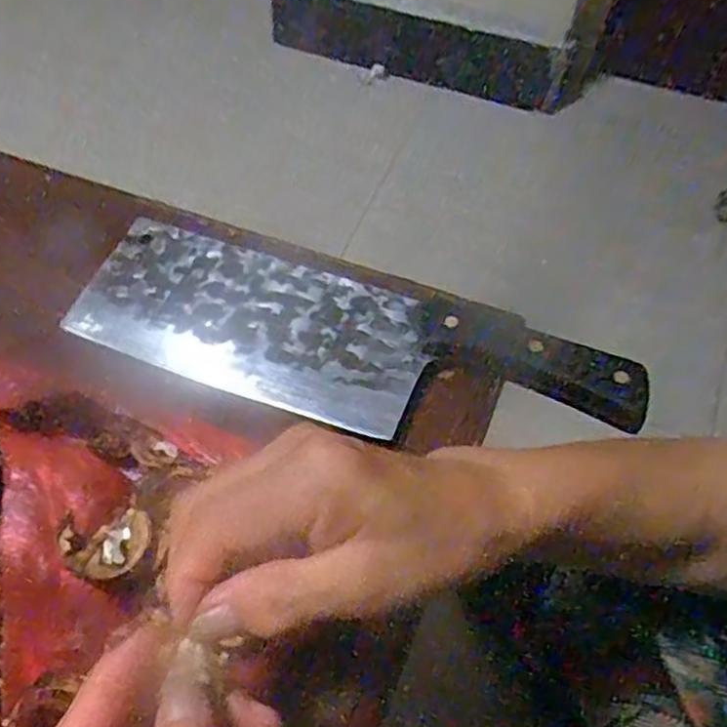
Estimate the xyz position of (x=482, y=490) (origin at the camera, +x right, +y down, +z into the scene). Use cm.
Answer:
(3.9, 4.3, 23.1)

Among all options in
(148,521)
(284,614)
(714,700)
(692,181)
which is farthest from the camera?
(692,181)

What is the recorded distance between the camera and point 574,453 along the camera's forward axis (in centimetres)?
30.2

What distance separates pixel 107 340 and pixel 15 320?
0.185ft

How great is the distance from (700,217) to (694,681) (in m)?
1.069

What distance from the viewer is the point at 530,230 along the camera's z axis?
4.183 feet

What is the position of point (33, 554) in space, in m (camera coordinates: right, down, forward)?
(-0.135, 0.078, 0.260)

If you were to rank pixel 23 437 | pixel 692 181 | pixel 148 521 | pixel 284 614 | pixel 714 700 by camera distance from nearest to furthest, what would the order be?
pixel 284 614 < pixel 148 521 < pixel 23 437 < pixel 714 700 < pixel 692 181

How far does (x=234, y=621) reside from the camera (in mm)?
206

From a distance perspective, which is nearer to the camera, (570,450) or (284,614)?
(284,614)

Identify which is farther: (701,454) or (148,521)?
(701,454)

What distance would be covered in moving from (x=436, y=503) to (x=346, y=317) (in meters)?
0.186

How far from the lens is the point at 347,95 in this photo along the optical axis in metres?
1.381

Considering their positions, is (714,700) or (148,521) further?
(714,700)

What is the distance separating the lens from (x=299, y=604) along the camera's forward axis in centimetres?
20.4

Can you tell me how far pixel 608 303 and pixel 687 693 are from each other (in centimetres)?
95.8

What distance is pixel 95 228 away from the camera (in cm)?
42.2

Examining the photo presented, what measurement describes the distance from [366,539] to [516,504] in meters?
0.060

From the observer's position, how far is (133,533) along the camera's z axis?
0.886 feet

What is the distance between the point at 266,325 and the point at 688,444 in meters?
0.217

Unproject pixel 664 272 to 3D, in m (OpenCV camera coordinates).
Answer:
(0.491, -0.139, 1.226)

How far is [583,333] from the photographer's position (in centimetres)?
132.1

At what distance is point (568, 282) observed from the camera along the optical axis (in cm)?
131.4
